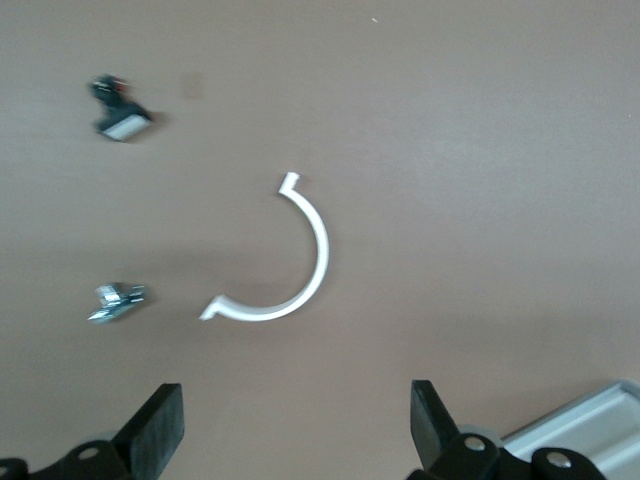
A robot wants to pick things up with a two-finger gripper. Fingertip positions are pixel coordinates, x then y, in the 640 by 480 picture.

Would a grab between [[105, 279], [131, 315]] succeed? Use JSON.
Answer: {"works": true}

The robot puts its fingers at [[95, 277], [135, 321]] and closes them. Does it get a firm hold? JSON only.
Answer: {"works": true}

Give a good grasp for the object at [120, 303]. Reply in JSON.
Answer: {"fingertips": [[102, 278], [129, 319]]}

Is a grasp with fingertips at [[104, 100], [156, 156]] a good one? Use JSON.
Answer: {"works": false, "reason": "slips"}

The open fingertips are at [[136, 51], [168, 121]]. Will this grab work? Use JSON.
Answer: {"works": false, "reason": "misses"}

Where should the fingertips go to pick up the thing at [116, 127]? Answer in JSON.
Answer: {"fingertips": [[90, 139], [158, 95]]}

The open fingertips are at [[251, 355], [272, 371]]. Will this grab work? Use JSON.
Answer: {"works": false, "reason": "misses"}

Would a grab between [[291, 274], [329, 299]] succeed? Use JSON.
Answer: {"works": true}

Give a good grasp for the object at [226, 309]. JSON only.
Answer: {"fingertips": [[300, 276], [324, 290]]}

